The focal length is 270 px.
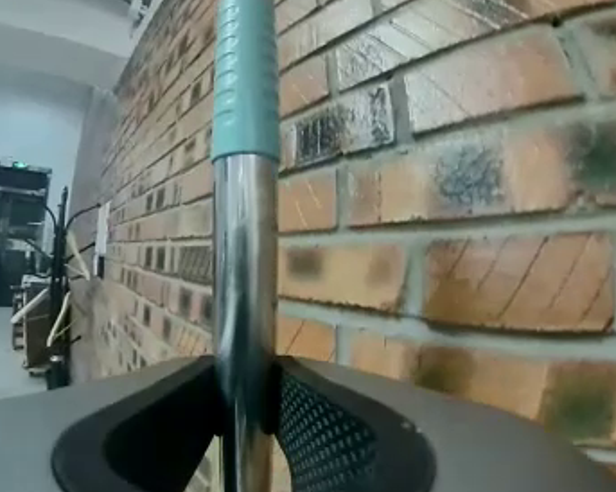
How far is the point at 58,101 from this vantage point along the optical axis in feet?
13.038

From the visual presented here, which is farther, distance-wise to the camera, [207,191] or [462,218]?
[207,191]

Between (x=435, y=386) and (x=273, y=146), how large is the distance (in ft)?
0.573

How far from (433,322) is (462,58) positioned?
17.6 centimetres

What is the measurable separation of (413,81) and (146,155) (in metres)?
0.641

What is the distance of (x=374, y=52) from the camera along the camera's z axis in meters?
0.200

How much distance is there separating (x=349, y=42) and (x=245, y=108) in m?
0.191

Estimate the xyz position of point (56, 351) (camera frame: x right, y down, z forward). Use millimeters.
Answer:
(-1080, 504, 837)

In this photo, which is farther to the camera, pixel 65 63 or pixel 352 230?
pixel 65 63

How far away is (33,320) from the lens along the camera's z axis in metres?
1.868

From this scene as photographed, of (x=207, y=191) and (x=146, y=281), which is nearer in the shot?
(x=207, y=191)

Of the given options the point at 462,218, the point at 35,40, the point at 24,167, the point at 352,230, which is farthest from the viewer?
the point at 24,167

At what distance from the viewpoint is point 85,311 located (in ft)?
4.011

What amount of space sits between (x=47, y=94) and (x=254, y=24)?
759.4 centimetres

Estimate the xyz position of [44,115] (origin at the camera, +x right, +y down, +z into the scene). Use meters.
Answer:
(-5.710, -2.911, 3.765)

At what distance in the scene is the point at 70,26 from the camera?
0.793 m

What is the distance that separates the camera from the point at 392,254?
192 mm

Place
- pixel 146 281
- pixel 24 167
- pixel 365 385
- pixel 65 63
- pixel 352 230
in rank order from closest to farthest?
1. pixel 365 385
2. pixel 352 230
3. pixel 146 281
4. pixel 65 63
5. pixel 24 167

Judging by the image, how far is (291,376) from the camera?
9.6 centimetres

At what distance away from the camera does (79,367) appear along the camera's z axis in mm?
1414

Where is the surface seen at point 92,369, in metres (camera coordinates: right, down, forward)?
(-1.039, 0.653, 1.021)

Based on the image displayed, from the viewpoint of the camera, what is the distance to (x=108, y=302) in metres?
0.778

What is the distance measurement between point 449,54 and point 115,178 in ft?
3.539
